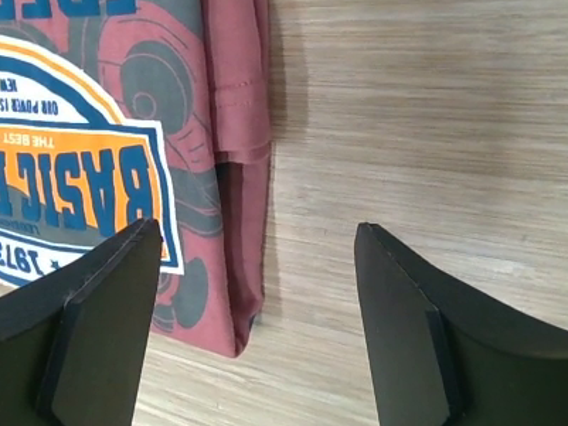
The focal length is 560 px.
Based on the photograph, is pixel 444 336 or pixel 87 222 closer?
pixel 444 336

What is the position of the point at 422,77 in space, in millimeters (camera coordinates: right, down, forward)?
(45, -44, 178)

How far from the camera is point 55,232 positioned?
0.239 meters

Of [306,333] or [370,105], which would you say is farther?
[306,333]

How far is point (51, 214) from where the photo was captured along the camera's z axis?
236mm

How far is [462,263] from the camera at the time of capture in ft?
0.628

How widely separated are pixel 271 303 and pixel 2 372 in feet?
0.570

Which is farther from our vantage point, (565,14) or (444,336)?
(565,14)

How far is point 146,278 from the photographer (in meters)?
0.131

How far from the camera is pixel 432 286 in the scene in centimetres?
9.9

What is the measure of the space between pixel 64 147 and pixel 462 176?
154 millimetres

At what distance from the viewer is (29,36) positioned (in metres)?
0.211

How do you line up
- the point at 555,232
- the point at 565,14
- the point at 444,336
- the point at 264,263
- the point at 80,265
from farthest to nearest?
1. the point at 264,263
2. the point at 555,232
3. the point at 565,14
4. the point at 80,265
5. the point at 444,336

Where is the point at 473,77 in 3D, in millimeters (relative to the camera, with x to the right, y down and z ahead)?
(59, -42, 171)

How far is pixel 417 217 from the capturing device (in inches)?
7.61

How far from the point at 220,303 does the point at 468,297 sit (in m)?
0.134

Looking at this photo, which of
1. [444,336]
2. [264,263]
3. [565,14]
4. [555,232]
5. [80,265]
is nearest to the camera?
[444,336]

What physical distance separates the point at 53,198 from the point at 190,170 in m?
0.073

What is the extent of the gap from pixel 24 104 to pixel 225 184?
0.094 m

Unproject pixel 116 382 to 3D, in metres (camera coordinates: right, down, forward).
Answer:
(-0.032, 0.032, 0.108)

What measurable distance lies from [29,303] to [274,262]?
0.144 meters

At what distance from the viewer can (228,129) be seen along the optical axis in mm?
192

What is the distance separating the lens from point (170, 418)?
281mm
